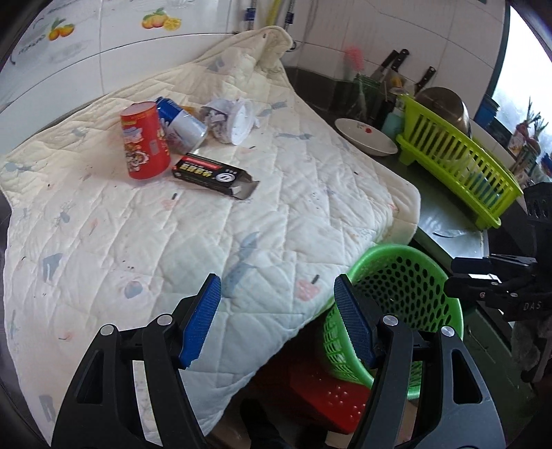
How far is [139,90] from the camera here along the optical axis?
32.2 centimetres

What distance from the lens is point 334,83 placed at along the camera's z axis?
57.0 cm

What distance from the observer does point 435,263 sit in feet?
1.07

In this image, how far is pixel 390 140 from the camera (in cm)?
52.0

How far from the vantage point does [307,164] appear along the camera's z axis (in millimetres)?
375

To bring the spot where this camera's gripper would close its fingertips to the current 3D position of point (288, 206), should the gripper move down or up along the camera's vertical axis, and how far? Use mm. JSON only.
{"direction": "up", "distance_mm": 59}

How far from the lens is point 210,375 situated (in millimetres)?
150

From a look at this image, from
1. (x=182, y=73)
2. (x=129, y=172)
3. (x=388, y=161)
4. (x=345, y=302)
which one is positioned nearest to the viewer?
(x=345, y=302)

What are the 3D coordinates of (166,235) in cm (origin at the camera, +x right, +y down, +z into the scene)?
(-13.5, 1.5, 23.4)

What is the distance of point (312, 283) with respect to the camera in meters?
0.23

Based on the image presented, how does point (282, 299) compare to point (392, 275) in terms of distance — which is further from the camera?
point (392, 275)

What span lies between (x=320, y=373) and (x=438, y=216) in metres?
0.44

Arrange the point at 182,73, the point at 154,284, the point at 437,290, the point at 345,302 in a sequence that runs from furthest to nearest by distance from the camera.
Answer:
the point at 182,73 → the point at 437,290 → the point at 154,284 → the point at 345,302

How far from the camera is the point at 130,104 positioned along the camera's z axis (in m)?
0.33

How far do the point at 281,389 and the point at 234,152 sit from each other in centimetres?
51.6

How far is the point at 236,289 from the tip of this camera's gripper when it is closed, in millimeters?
94

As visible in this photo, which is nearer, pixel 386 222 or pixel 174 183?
pixel 174 183

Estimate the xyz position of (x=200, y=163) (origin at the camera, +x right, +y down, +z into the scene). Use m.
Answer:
(-0.116, -0.090, 0.298)

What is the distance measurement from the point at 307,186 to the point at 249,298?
7.92 inches

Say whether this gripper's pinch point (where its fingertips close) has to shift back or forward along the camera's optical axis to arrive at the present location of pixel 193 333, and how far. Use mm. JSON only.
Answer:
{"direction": "back", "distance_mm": 56}

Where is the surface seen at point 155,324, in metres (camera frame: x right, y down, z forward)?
(-0.049, 0.041, 0.068)

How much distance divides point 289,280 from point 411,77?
2.779ft

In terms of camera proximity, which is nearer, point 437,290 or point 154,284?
point 154,284

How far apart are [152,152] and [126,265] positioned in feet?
0.53

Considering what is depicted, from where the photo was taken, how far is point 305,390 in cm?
36.0

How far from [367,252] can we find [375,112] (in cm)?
58.4

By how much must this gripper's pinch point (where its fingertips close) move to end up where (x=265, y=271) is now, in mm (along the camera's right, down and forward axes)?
(-13, 18, 97)
